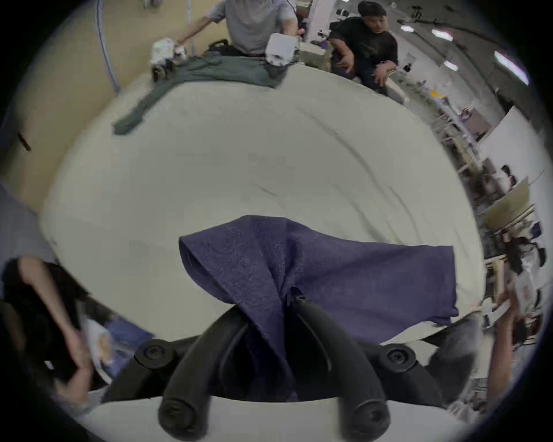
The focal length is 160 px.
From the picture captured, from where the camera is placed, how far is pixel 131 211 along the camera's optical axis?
0.909 feet

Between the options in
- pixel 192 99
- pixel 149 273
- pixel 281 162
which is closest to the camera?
pixel 149 273

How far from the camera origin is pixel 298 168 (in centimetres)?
33.1

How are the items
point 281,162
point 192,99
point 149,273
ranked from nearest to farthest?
point 149,273 < point 281,162 < point 192,99

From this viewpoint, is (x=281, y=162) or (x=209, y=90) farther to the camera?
(x=209, y=90)

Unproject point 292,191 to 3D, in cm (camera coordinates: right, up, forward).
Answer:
(3.0, 5.7, 30.9)

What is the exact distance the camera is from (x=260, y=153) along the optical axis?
0.342 metres

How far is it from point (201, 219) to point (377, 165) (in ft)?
1.415

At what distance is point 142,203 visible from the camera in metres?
0.285

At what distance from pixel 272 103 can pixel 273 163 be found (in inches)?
10.90

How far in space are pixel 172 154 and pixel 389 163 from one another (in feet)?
1.896

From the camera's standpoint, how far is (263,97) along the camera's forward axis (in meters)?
0.451

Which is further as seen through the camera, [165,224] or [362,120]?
[362,120]

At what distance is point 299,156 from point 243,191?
0.492ft

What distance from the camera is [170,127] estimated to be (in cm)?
38.1

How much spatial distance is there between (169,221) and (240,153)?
0.683 ft

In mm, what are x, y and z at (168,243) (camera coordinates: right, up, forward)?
(-198, -40, 258)

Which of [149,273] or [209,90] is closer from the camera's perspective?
[149,273]

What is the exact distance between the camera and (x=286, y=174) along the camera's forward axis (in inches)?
12.73

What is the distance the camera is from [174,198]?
292mm

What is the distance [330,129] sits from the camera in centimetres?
39.8

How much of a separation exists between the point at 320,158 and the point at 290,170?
8.5 cm

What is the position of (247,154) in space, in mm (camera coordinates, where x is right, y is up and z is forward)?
(-63, 148, 340)
